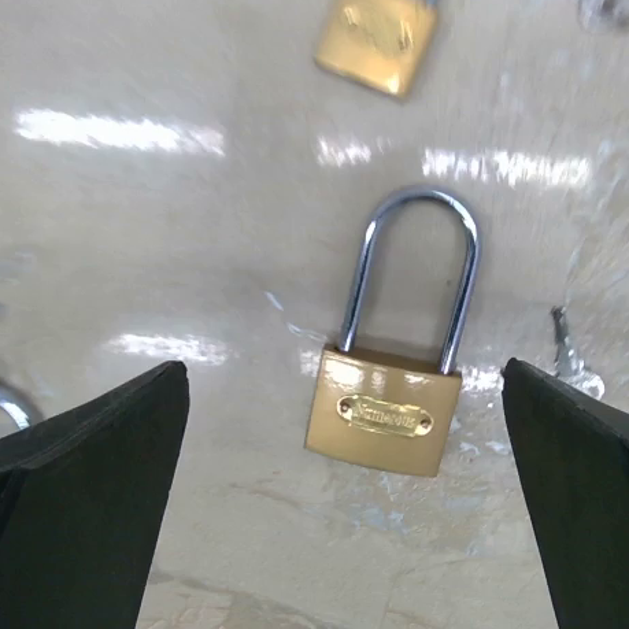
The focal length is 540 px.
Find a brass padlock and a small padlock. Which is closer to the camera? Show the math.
Brass padlock: pixel (383, 410), depth ≈ 21.4 cm
Small padlock: pixel (380, 26), depth ≈ 18.7 cm
Depths: 18.7 < 21.4
Closer to the camera: small padlock
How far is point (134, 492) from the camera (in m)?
0.11
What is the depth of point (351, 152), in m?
0.21
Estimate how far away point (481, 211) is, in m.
0.21
